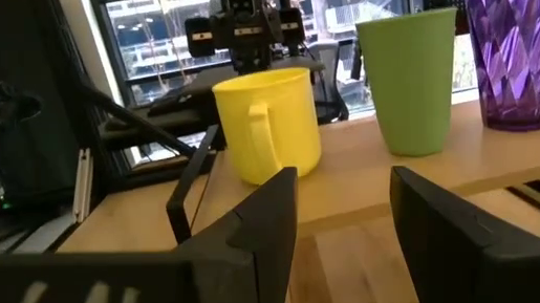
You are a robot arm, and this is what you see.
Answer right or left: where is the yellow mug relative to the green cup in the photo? left
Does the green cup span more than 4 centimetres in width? Yes.
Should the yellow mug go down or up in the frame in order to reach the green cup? up
